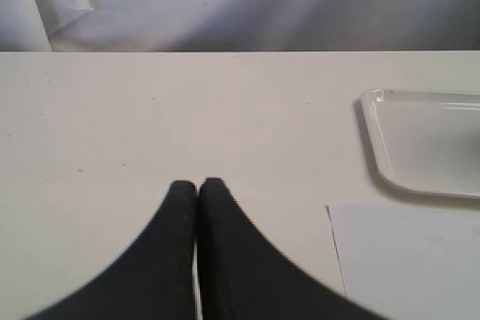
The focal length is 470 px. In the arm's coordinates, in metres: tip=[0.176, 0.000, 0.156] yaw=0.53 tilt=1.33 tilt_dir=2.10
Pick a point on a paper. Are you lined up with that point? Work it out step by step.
Paper: pixel (422, 266)
Where the gripper would land if lowered vertically: below the image
Error right in the image ≈ 0.167 m
Error up in the image ≈ 0.147 m
Image right, in the arm's axes = (cos(yaw), sin(yaw)) = (cos(0.53), sin(0.53)) = (0.863, 0.506)
Image up, in the arm's axes = (-sin(yaw), cos(yaw)) = (-0.506, 0.863)
Move = error right * image right + error up * image up = 0.167 * (0.863, 0.506) + 0.147 * (-0.506, 0.863) = (0.070, 0.211) m
New position = tip + move = (0.176, 0.000) + (0.070, 0.211) = (0.246, 0.211) m
Length of the move = sqrt(0.070^2 + 0.211^2) = 0.222 m
Lined up (within 0.02 m)? 0.222 >= 0.02, so no
